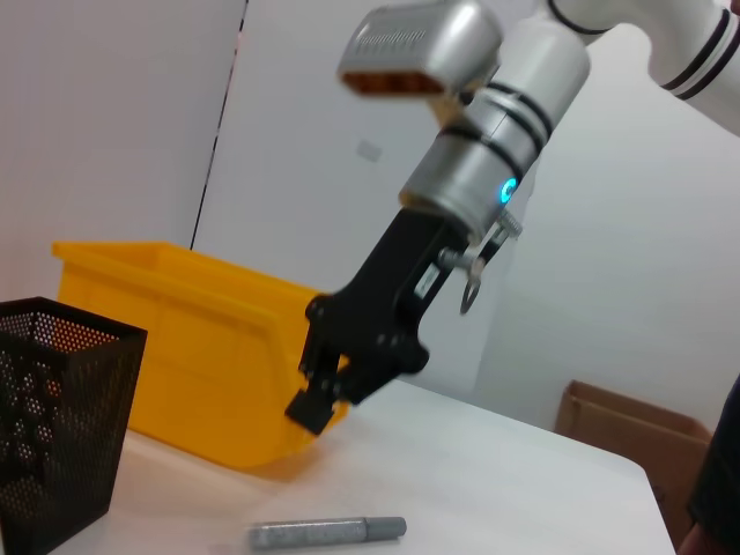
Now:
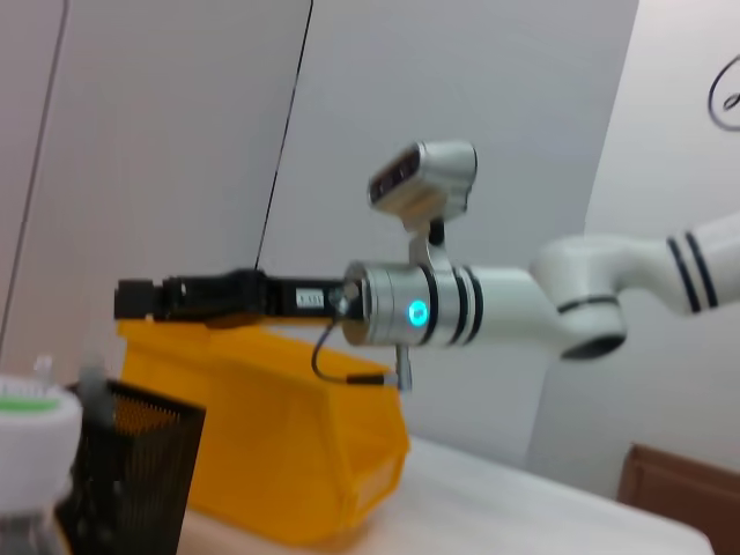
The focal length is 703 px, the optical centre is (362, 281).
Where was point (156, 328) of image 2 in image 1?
[95, 249]
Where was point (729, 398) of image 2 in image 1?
[664, 338]
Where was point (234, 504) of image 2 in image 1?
[178, 431]
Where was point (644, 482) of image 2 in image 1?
[580, 416]
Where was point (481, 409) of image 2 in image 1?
[430, 342]
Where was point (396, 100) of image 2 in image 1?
[352, 20]
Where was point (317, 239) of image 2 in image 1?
[268, 167]
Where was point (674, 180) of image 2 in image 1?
[625, 123]
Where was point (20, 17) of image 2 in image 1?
out of view
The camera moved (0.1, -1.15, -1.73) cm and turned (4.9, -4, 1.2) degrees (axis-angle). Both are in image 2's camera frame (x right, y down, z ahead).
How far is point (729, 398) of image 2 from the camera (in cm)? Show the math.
In image 1: (664, 338)
Lens distortion: small
With the camera's turn undone = (664, 338) rotated by (-4.9, 4, -1.2) degrees = (729, 395)
Disparity in y = 395 - 398 = -3 px, too small to triangulate
Estimated depth ~ 252.4 cm
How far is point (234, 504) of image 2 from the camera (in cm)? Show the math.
In image 1: (178, 431)
Lens distortion: small
With the camera's turn undone = (178, 431) rotated by (-4.9, 4, -1.2) degrees = (230, 496)
Disparity in y = 496 - 504 = -8 px, too small to triangulate
Estimated depth ~ 52.6 cm
